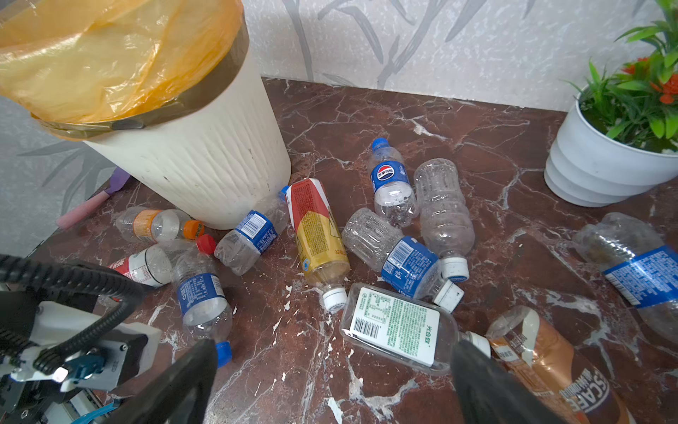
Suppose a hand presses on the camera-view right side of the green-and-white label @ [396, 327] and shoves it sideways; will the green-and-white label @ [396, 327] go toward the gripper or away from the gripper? toward the gripper
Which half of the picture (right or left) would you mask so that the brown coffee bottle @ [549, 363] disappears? right
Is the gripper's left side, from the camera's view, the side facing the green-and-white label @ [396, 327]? no
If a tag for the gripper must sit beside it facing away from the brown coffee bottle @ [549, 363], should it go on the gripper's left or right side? left
